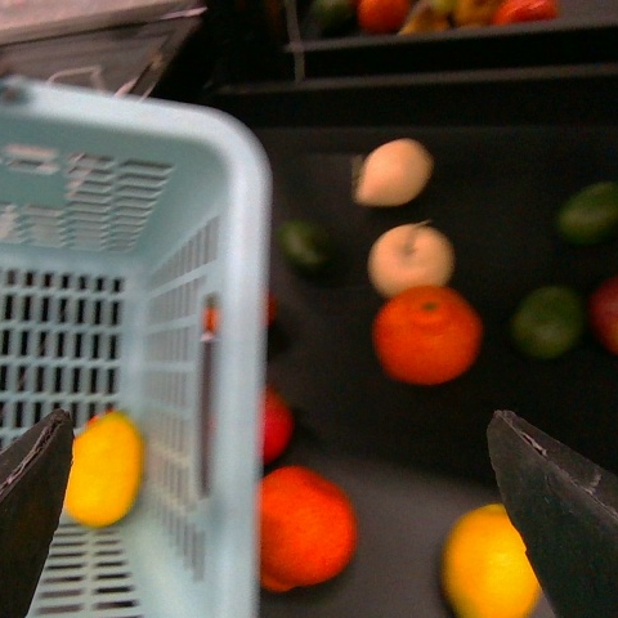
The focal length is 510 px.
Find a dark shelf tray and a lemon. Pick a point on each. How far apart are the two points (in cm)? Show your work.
Dark shelf tray: pixel (362, 386), depth ≈ 53.5 cm
Lemon: pixel (106, 466), depth ≈ 37.5 cm
Gap in the image plane ≈ 23.0 cm
Depth gap = 53.5 - 37.5 = 16.0 cm
Straight-line distance = sqrt(gap in the image plane^2 + depth gap^2) = sqrt(23.0^2 + 16.0^2) = 28.0 cm
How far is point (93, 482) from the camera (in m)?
0.372
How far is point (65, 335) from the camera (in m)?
0.420
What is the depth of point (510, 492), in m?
0.093
